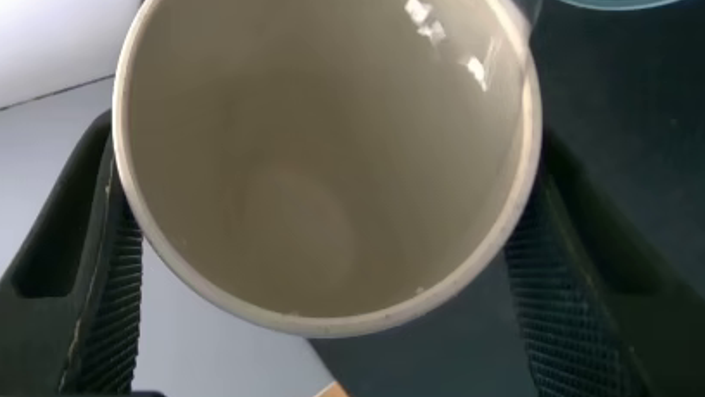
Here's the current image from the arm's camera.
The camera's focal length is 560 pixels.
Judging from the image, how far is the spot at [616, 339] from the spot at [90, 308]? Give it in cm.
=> 7.1
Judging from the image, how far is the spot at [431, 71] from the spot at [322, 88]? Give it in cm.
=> 2.9
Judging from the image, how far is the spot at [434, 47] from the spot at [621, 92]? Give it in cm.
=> 15.7
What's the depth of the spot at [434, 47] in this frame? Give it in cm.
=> 11.4
